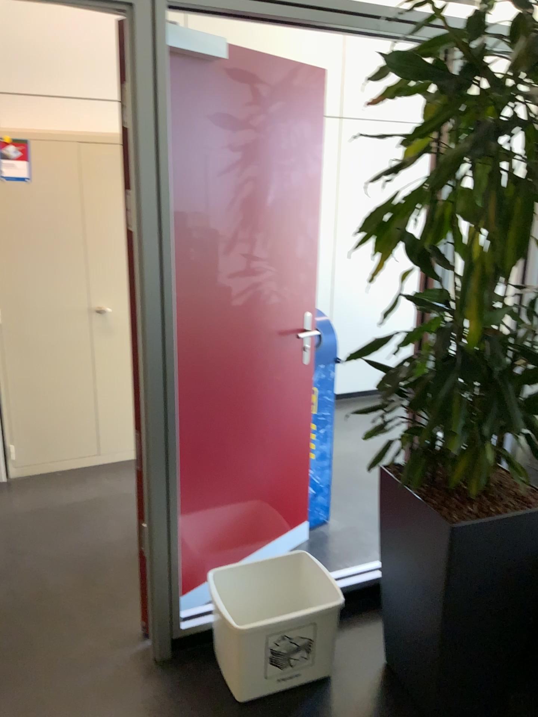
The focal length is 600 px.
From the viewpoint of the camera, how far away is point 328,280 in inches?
184

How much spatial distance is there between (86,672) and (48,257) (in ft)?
6.83

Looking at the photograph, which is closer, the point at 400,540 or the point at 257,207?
the point at 400,540

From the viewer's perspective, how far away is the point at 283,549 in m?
2.69

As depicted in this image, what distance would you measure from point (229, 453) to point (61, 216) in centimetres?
171

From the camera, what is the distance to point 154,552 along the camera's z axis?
6.83 feet

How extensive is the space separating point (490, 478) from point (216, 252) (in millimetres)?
1166

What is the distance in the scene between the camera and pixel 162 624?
2.12 m

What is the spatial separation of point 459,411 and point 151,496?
1.07 meters

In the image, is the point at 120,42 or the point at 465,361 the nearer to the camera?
the point at 465,361

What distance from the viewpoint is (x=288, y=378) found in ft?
8.43

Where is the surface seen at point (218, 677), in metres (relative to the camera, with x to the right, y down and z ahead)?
(-0.17, 1.13, 2.07)

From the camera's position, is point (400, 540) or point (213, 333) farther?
point (213, 333)

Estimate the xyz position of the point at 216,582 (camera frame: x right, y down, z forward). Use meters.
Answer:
(-0.18, 0.82, 2.12)

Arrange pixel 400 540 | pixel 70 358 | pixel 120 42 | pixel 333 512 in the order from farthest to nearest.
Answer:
pixel 70 358 → pixel 333 512 → pixel 400 540 → pixel 120 42

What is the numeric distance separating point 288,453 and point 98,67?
2.58 meters

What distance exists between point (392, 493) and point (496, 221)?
0.94 metres

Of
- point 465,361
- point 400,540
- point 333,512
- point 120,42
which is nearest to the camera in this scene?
point 465,361

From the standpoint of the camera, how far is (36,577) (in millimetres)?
2559

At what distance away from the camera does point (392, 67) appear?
1455 mm

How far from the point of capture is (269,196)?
7.46ft

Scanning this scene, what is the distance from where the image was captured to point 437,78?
4.88 ft

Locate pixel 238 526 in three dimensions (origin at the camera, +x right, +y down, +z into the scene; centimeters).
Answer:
(-12, 73, 249)
